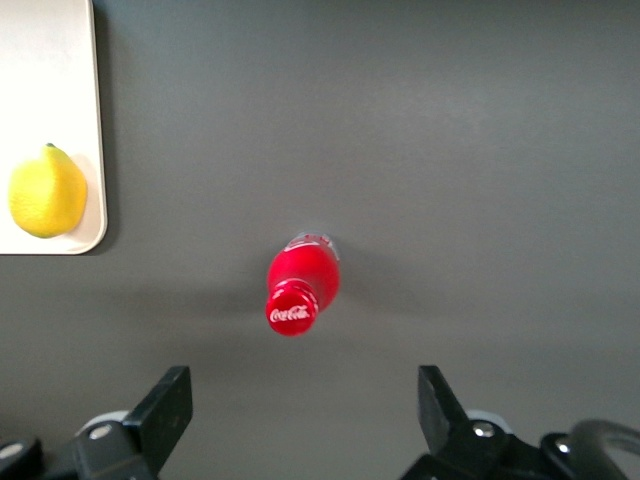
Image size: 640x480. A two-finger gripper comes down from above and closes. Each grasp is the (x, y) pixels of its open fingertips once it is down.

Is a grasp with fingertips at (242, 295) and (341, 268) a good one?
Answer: Yes

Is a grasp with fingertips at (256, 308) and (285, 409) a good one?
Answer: No

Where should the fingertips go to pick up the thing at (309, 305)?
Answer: [[255, 274], [337, 300]]

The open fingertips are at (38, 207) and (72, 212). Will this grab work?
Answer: No

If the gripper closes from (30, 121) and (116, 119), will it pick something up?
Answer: No

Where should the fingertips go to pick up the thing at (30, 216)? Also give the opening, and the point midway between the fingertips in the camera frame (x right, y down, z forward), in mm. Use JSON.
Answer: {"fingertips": [[11, 162], [96, 158]], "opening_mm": 80, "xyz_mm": [-248, -74, 351]}

